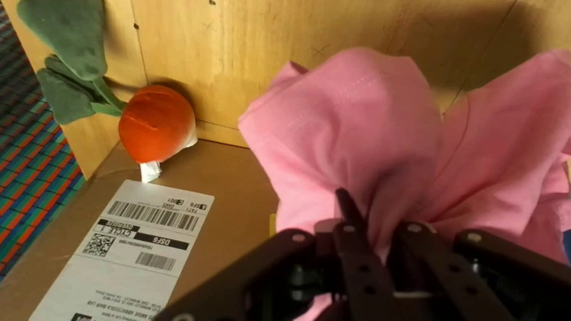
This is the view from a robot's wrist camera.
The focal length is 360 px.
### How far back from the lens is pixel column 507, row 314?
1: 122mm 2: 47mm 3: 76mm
3

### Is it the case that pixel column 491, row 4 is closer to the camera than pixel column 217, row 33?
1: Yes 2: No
1

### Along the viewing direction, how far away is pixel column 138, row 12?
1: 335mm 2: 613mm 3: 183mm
1

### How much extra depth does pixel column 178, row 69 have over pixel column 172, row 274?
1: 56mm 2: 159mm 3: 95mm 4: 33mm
1

